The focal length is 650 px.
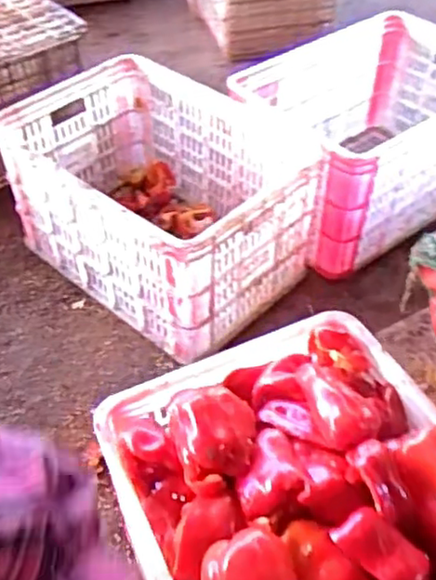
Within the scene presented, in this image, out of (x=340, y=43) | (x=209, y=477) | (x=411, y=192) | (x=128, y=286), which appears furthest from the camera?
(x=340, y=43)

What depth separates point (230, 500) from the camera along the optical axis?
2.184 feet

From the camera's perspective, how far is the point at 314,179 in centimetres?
111.4

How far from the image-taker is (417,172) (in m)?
1.232

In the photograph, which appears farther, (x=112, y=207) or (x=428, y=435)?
(x=112, y=207)

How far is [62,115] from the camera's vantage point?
4.353ft

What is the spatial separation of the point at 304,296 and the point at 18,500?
1.044 metres

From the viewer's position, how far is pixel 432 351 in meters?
1.150

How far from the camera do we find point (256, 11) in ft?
5.995

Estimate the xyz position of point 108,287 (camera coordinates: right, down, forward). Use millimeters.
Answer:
(-202, -4, 1197)

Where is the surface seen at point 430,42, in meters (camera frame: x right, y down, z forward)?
(0.458, -0.533, 1.427)

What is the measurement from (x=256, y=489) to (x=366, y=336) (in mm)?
260

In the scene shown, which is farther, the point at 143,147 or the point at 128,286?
the point at 143,147

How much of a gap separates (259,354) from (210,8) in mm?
1452

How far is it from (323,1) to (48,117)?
0.958m

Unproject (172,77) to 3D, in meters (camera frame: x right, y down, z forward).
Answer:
(-0.091, -0.421, 1.309)

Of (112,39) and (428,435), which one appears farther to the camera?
(112,39)

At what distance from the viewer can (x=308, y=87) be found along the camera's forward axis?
140.6 centimetres

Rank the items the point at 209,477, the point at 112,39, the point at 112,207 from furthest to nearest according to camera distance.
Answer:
the point at 112,39 > the point at 112,207 > the point at 209,477

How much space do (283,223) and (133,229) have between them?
261 mm

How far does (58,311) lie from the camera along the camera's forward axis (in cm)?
125.0

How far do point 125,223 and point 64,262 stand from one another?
301 mm

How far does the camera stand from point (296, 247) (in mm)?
1193
